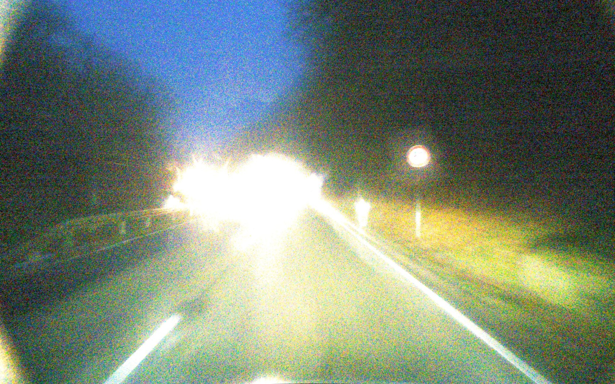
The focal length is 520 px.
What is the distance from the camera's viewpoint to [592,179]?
10214 millimetres

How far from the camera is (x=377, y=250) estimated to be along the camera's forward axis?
13294 millimetres

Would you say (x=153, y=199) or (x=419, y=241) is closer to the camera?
(x=419, y=241)

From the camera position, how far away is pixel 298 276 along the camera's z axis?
30.0 feet

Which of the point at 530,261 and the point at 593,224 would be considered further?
the point at 593,224

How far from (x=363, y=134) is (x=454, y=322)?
9.20m

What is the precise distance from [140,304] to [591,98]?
10430 mm

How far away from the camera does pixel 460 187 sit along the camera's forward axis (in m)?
17.7

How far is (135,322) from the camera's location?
19.6ft

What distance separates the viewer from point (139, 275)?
9018 mm

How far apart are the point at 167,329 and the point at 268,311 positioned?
53.0 inches

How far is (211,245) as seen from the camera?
14066 millimetres

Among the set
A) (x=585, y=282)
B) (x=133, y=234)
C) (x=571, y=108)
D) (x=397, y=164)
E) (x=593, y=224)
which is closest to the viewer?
(x=585, y=282)

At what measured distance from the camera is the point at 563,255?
6299 mm

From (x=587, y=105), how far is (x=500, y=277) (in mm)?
5991

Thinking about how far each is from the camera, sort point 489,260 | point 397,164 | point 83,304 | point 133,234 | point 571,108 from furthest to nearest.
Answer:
point 133,234, point 397,164, point 571,108, point 489,260, point 83,304

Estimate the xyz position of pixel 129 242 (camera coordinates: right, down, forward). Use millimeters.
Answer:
(-5526, 1538, 15633)

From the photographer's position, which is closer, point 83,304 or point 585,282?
point 585,282

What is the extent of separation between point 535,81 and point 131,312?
14773 mm

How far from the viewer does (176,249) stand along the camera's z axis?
12953mm

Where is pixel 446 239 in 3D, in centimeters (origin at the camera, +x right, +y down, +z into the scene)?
(326, 118, 1259)

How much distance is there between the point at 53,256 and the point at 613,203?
11.8 meters

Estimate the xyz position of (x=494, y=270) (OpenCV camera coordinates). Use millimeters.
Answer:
(2897, 1246, 8251)
